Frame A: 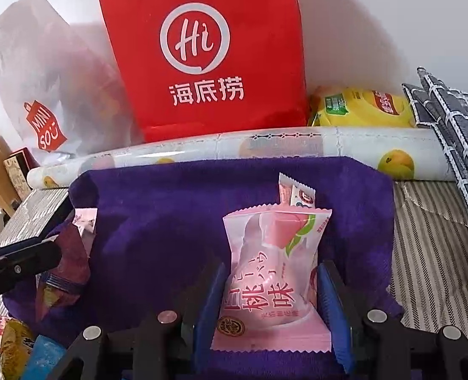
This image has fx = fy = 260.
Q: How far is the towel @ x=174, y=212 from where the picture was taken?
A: 265 mm
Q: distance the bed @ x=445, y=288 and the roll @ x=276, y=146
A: 202 mm
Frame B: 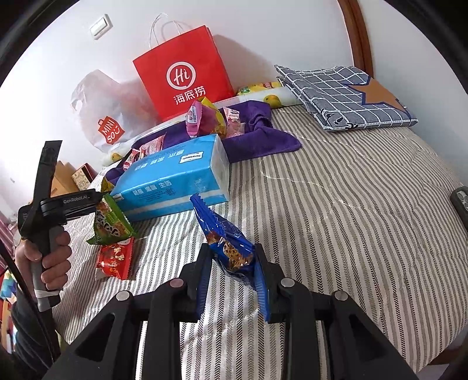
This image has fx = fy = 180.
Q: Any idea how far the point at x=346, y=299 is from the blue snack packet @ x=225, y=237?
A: 79 mm
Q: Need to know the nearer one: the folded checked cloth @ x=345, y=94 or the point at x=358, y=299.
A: The point at x=358, y=299
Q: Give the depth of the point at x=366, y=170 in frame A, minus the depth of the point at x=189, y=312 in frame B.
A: 145 mm
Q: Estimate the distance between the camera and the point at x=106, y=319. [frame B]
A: 49 mm
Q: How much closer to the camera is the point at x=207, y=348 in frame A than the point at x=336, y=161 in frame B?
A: 131 mm
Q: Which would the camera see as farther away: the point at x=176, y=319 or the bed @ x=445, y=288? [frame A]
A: The bed @ x=445, y=288
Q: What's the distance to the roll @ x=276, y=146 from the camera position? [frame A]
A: 253 mm
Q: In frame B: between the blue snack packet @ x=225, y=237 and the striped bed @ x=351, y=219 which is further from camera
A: The striped bed
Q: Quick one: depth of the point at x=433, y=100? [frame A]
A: 201 mm
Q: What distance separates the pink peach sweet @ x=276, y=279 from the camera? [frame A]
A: 91 mm
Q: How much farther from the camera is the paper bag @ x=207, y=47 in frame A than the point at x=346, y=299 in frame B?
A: 190 mm
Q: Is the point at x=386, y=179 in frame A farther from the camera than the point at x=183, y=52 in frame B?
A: No
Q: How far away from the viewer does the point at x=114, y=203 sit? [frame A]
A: 302 mm
